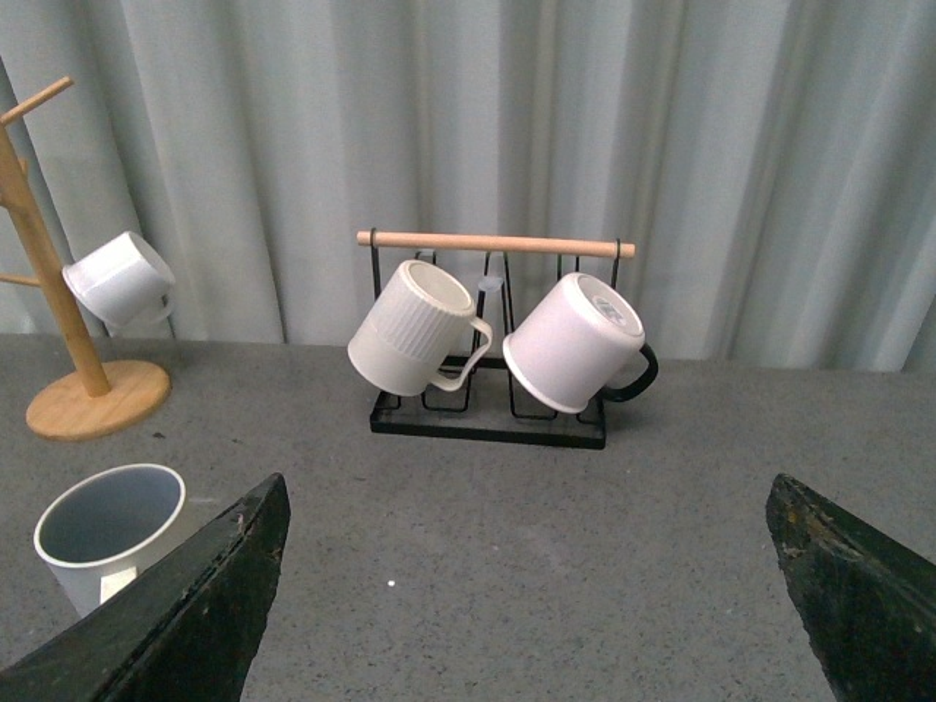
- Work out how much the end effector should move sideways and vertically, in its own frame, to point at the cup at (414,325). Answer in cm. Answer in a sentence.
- Shift 5.4 cm left and 14.6 cm down.
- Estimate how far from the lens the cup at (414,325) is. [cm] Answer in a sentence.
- I'd estimate 47.8 cm.
